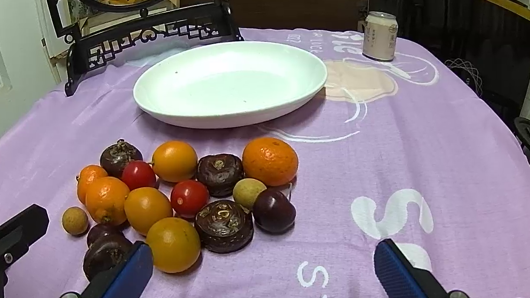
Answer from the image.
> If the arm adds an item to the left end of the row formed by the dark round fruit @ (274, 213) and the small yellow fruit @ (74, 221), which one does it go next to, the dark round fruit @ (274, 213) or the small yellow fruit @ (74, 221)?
The small yellow fruit
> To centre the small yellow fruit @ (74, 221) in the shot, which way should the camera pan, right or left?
Left
